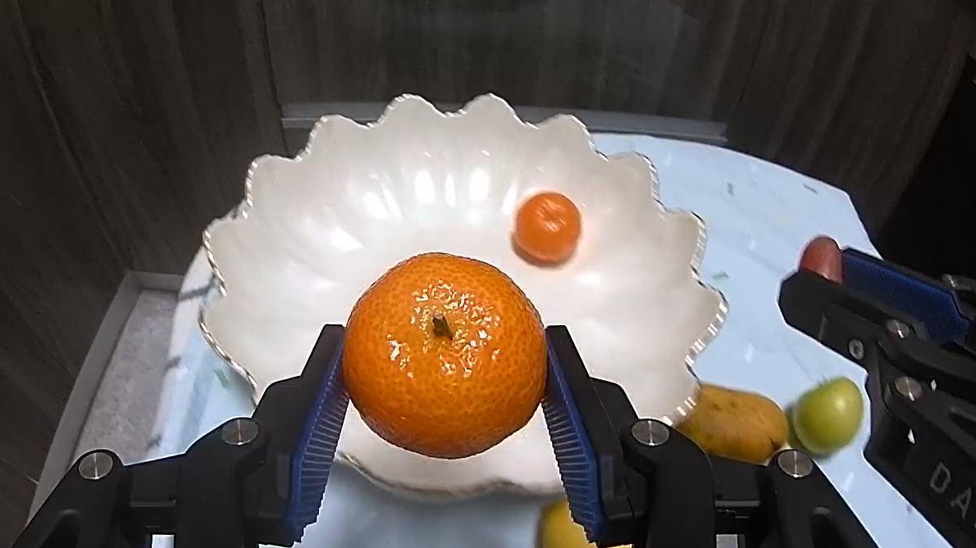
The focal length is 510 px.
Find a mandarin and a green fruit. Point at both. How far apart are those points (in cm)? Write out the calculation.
Mandarin: at (549, 227), depth ≈ 31.6 cm
Green fruit: at (829, 413), depth ≈ 20.6 cm
Gap across the image ≈ 18.4 cm
Depth gap = 31.6 - 20.6 = 11.0 cm
Distance = √(gap across the image² + depth gap²) = √(18.4² + 11.0²) = 21.4 cm
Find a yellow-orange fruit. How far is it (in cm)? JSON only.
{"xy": [733, 423], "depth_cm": 21.7}
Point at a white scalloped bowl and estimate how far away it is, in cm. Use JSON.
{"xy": [417, 186], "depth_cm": 36.3}
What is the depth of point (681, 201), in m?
0.391
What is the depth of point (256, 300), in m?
0.263
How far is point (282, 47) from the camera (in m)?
0.535
